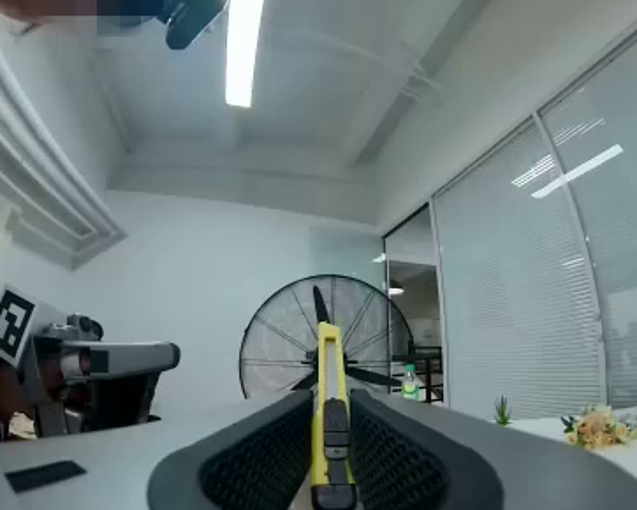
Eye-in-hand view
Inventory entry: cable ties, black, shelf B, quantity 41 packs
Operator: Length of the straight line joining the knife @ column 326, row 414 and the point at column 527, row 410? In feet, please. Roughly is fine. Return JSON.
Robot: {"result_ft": 6}
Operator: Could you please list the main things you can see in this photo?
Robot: Utility knife, gripper jaws, large fan, bottle, flowers, small plant, ceiling light, glass partition with blinds.
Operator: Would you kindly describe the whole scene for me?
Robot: A gripper with dark, textured jaws is holding a yellow and black utility knife upright in a white-walled room. A large round fan stands behind it, with a glass partition and blinds on the right. A bottle, a small green plant and some flowers are also on the right, and a long light glows on the ceiling.
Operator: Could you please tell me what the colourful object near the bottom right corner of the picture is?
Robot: It is a bunch of flowers in peach and orange tones.
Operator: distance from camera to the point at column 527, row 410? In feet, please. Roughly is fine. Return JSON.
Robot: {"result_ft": 4}
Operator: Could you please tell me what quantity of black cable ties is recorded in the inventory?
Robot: The inventory records 41 packs of black cable ties.
